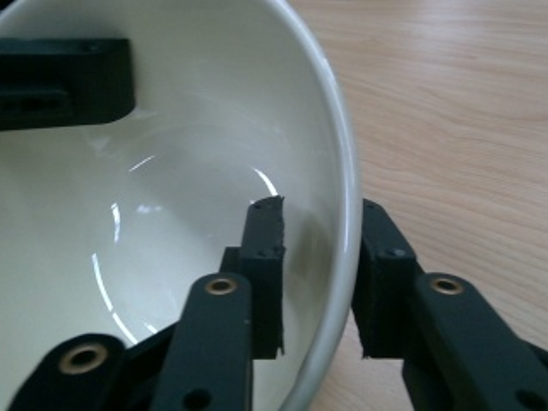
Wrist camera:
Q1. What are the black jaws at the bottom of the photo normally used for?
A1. Gripping objects

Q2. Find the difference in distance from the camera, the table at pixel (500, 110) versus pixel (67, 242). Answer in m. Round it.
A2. 0.10

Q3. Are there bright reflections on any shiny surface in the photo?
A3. Yes, several white glints

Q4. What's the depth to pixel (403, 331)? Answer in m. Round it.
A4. 0.07

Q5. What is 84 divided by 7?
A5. 12

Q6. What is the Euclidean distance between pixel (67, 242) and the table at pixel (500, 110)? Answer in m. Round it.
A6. 0.30

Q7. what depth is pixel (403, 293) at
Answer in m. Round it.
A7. 0.07

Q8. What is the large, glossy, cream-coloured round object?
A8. A bowl

